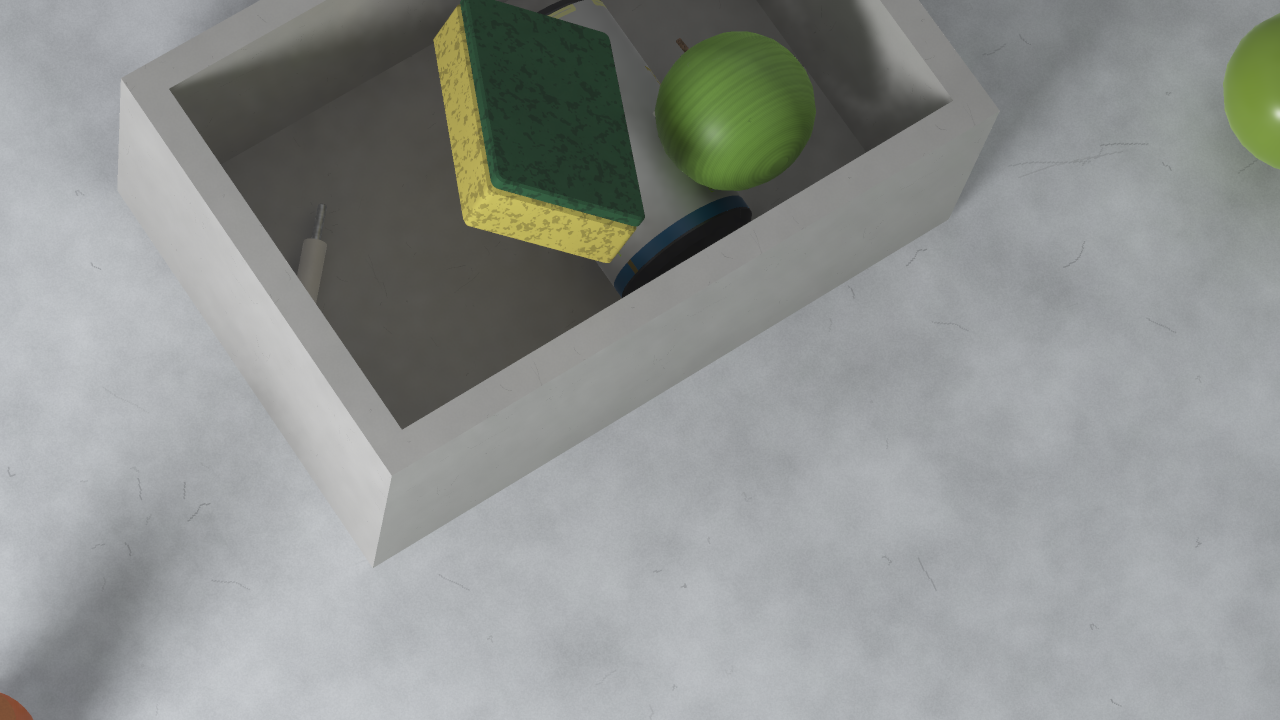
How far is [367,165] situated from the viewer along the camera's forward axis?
203.8 cm

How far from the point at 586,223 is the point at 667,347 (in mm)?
81

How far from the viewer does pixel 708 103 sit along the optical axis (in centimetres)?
193.7

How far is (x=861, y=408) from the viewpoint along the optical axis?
202.9 cm

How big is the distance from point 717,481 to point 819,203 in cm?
14.7

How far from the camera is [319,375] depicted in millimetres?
1884

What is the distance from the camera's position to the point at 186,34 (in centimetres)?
205.3

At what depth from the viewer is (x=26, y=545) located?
77.37 inches

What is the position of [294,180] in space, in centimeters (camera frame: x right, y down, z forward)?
(-14.8, -7.7, 203.2)

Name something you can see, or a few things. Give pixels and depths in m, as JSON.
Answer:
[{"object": "plug", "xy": [313, 256], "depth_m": 2.010}]

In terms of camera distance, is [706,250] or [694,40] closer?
[706,250]

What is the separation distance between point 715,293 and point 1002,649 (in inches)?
8.09

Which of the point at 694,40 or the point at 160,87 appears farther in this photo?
the point at 694,40

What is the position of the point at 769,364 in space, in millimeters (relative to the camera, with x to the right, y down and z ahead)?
(56, 2, 2031)

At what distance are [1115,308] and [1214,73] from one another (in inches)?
4.88

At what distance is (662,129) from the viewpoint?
6.423ft

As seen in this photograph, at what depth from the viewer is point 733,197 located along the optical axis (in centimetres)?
199.2
